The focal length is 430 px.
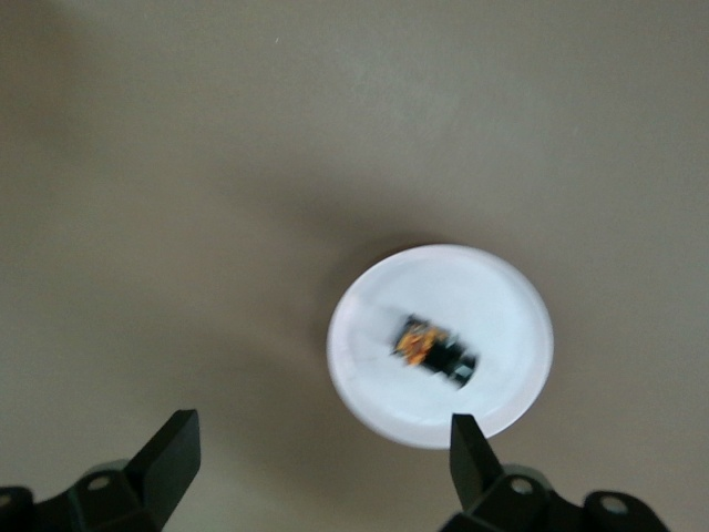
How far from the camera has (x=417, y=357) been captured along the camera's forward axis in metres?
0.343

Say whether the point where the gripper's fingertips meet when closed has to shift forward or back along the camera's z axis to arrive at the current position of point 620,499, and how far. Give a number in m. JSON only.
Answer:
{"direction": "back", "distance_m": 0.067}

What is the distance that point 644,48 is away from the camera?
0.304m

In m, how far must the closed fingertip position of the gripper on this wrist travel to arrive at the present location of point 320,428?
0.264

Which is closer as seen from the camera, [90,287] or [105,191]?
[105,191]

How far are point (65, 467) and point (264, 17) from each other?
1.601ft

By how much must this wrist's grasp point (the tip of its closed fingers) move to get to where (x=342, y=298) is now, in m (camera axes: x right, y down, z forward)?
(-0.001, -0.034, 0.194)

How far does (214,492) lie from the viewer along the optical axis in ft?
1.448

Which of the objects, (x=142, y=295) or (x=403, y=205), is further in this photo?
(x=142, y=295)

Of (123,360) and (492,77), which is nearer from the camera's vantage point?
(492,77)

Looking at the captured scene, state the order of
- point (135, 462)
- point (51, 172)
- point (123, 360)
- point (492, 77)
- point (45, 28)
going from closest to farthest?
point (135, 462), point (492, 77), point (45, 28), point (51, 172), point (123, 360)

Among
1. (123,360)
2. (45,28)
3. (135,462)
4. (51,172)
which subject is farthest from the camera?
(123,360)

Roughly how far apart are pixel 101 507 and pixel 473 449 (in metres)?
0.096

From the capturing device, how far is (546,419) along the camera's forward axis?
1.255ft

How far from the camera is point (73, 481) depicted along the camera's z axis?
0.457 metres

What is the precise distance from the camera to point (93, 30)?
1.118ft

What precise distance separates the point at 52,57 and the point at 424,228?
0.337 m

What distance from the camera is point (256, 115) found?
1.129ft

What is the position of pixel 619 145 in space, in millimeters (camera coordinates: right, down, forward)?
(199, -92, 322)

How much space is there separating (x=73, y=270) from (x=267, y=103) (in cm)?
24.0

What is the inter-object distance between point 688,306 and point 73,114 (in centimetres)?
53.4

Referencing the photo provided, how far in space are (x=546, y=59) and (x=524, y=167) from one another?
0.258 ft

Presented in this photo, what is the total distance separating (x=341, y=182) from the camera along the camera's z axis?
1.149ft

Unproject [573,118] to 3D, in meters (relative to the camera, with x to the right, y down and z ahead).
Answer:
(0.163, -0.113, 0.320)

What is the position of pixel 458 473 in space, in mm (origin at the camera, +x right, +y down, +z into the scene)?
(32, 66, 137)

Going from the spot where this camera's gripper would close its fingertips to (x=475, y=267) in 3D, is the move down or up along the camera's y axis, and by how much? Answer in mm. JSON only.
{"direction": "up", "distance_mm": 60}

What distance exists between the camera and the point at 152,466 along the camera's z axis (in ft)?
0.378
